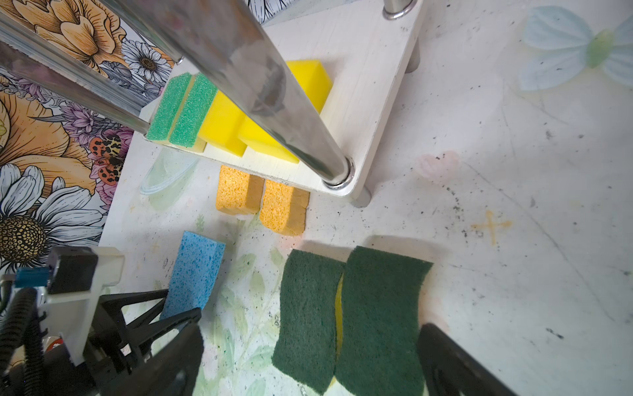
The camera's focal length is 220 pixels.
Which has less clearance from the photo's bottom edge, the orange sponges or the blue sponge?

the blue sponge

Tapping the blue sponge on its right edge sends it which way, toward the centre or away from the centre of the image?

away from the centre

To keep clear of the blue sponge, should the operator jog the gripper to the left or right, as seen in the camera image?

right

